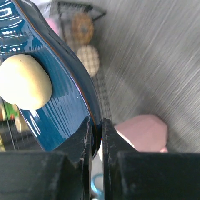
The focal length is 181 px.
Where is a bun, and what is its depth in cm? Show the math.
Position in the image: (24, 82)
Endpoints: (2, 63), (45, 103)
Apparent size = sqrt((45 - 2)^2 + (103 - 63)^2) = 59 px
Physical size: about 5.4 cm
Distance from the camera = focal length * physical size / apparent size = 181 * 5.4 / 59 = 16.6 cm
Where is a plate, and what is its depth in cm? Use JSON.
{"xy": [61, 104], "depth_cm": 17.9}
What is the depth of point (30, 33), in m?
0.162
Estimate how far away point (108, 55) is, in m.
0.388
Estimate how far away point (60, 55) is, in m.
0.122
